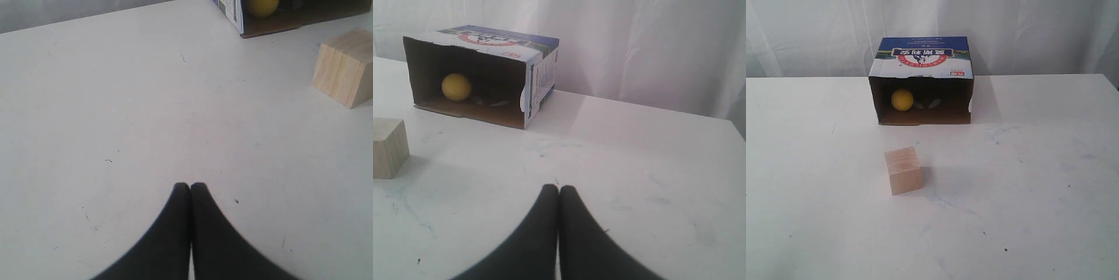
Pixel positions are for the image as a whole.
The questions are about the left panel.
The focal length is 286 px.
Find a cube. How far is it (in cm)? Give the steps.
Pixel: (345, 66)
Endpoints: (342, 34), (342, 103)
Size in the image = 103 − 34 = 69 px
Physical size ≈ 9.6 cm
Depth = focal length × physical size / size in the image = 286 × 9.6 / 69 = 39.8 cm
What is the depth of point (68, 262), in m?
0.255
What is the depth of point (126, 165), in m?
0.339
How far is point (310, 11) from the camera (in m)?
0.595
